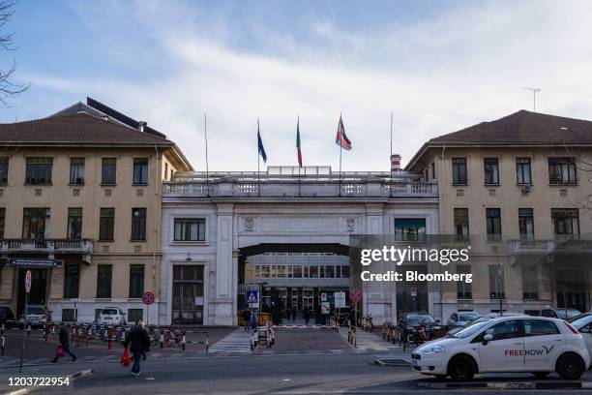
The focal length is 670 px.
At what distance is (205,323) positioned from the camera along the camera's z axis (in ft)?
153

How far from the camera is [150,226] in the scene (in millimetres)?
47500

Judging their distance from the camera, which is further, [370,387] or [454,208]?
[454,208]

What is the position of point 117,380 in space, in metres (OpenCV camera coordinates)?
(-4.77, 4.90, 17.86)

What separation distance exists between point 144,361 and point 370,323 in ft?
70.7

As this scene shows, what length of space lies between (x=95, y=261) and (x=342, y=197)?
1804 cm

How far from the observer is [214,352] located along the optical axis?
28.6m

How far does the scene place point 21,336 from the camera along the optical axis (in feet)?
123

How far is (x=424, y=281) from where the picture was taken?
1896 inches

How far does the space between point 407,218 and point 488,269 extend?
661cm

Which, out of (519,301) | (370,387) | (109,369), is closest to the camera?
(370,387)

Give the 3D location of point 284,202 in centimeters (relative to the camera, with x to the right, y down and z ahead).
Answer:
(-79, 38, 4750)

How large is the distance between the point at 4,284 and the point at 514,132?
125 feet

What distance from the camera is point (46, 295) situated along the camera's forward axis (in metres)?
46.6

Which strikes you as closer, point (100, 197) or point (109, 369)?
point (109, 369)

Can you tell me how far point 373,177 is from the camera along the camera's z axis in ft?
164

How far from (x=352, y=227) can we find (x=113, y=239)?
669 inches

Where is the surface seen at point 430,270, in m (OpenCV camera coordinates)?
(9.82, 5.32, 48.66)

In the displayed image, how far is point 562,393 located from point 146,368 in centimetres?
1261

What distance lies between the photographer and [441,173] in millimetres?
48250

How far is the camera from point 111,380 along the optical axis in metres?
17.9

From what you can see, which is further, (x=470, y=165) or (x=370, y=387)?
(x=470, y=165)

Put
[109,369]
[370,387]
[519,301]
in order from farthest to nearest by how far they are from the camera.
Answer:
1. [519,301]
2. [109,369]
3. [370,387]
